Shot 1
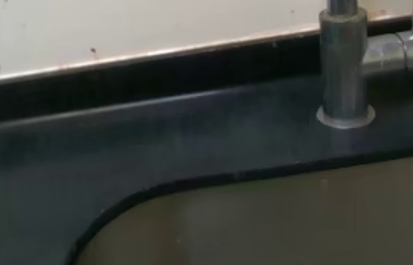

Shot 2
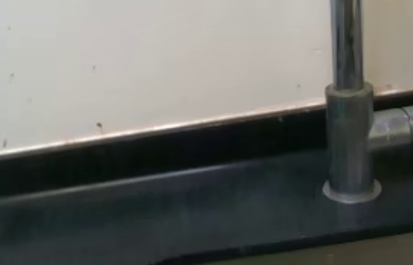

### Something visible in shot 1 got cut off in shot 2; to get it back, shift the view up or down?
Down.

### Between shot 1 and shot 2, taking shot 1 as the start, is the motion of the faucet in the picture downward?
Yes.

